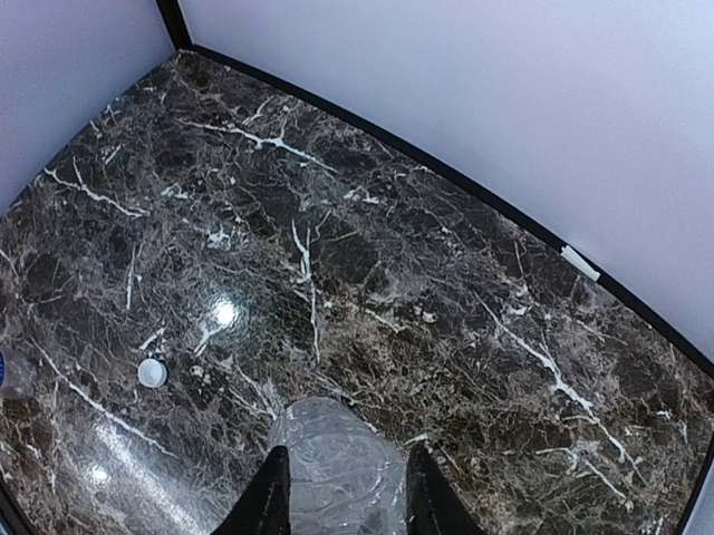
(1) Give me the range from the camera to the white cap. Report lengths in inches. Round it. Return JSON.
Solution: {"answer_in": 15}
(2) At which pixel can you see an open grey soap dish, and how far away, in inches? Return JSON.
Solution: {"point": null, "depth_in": null}
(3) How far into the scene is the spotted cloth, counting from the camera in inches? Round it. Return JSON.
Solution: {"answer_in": null}
